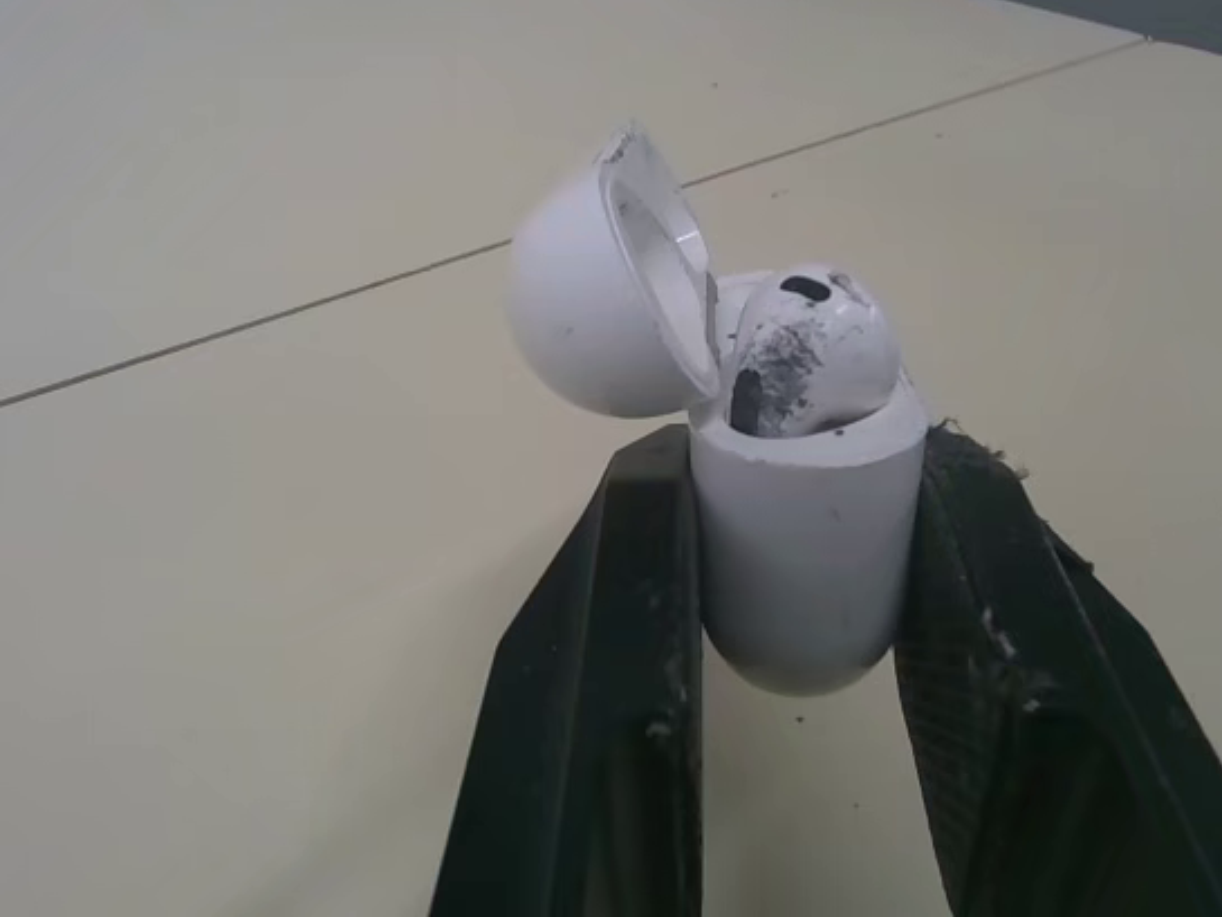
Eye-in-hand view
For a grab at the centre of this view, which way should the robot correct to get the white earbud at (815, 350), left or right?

Right

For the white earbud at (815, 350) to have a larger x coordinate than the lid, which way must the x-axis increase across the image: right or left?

Right

